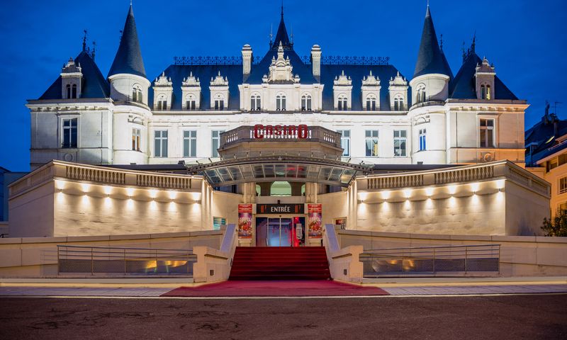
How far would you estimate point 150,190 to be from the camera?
1484 inches

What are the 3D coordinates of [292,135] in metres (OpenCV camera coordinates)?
(0.67, -2.61, 45.78)

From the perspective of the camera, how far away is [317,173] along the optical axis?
139ft

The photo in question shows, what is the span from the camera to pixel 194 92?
2351 inches

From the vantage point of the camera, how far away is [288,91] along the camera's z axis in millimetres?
57312

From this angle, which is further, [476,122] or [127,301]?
[476,122]

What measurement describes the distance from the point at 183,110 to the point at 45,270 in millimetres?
34288

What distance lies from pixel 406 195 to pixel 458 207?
11.8 ft

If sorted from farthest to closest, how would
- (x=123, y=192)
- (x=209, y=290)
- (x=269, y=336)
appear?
1. (x=123, y=192)
2. (x=209, y=290)
3. (x=269, y=336)

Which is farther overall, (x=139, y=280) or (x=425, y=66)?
(x=425, y=66)

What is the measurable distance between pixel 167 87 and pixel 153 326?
49485 mm

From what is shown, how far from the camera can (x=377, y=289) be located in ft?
64.1

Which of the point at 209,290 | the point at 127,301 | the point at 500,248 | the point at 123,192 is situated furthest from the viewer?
the point at 123,192

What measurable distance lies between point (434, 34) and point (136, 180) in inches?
1430

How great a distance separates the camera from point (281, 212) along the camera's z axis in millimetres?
46125

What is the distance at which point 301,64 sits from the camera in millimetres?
61219

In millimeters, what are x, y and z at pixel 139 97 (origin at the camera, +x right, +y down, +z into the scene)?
(-13866, -7019, 58156)

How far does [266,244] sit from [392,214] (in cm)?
1172

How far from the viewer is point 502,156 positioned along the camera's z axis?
5594cm

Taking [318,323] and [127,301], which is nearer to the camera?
[318,323]

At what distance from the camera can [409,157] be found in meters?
58.7

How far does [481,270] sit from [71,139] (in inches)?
1659

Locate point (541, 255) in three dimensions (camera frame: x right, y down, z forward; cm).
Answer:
(1083, 359, 2530)
